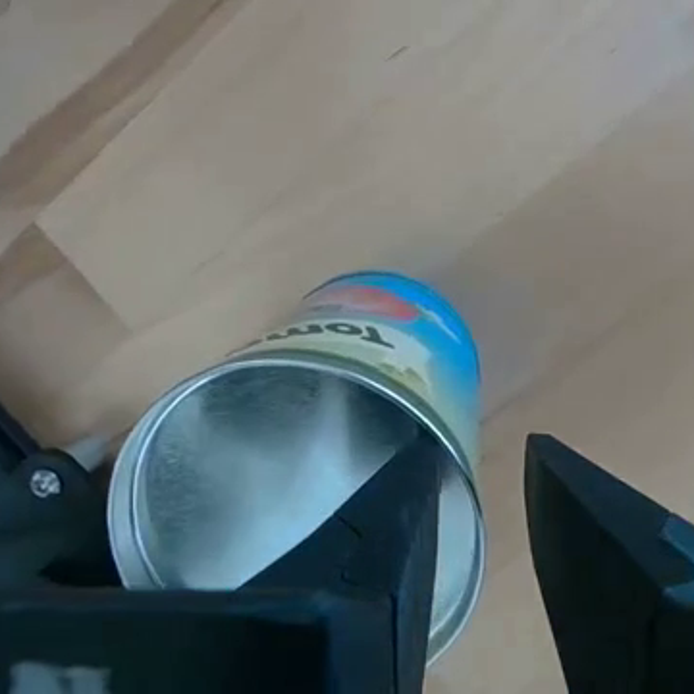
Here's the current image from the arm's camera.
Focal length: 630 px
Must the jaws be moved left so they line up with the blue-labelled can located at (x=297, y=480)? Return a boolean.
True
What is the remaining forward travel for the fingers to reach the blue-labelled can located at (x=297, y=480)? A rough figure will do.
About 2 centimetres.
